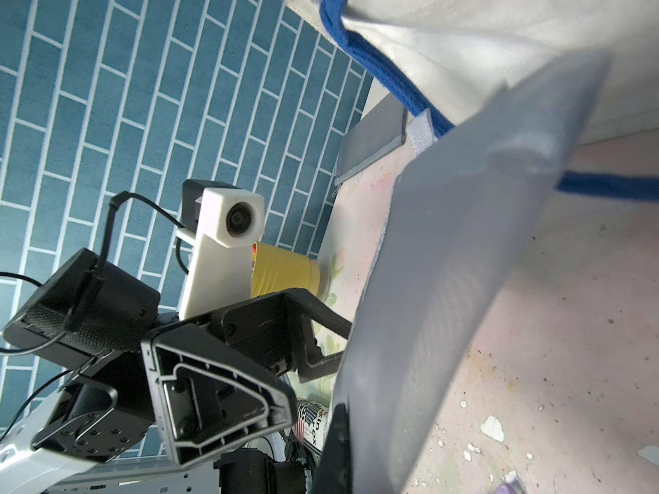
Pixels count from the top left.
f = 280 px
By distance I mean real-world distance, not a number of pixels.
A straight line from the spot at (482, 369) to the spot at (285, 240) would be 510 millimetres long.
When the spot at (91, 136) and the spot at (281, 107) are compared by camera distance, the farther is the spot at (281, 107).
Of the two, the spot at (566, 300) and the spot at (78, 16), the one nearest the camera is the spot at (566, 300).
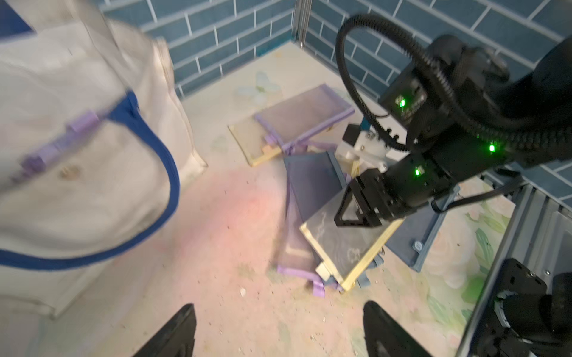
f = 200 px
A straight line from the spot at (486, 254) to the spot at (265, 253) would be 440 millimetres long.
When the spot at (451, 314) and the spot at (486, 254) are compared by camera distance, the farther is the spot at (486, 254).
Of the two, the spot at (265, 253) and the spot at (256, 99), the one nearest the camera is the spot at (265, 253).
